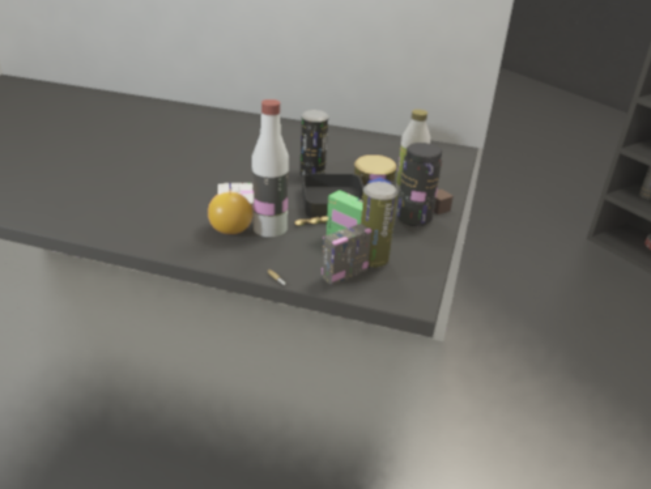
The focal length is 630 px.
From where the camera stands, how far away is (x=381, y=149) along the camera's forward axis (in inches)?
56.82

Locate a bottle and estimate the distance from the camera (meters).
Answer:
(269, 174), 1.032 meters

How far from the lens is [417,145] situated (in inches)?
43.76

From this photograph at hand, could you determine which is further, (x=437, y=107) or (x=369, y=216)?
(x=437, y=107)

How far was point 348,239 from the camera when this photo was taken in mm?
955

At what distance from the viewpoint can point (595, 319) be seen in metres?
1.938

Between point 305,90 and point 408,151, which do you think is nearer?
point 408,151

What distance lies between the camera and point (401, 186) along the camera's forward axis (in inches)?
44.44

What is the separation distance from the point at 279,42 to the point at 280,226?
0.615 metres

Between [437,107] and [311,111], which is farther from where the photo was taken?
[437,107]

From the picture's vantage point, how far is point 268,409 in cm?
155.0

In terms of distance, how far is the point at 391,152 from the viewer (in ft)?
4.703

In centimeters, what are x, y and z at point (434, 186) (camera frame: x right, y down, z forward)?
(19.2, -10.2, 111.2)

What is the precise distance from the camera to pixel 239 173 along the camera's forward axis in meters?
1.303

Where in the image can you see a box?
(345, 254)

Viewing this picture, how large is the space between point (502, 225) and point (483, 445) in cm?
110.7

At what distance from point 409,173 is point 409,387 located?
74.3 centimetres

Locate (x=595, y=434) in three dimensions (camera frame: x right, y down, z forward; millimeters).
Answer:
(661, 466, 1543)

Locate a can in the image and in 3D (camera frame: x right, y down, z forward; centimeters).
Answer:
(379, 220), at (8.4, -3.7, 97.6)

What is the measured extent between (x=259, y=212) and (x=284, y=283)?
163mm
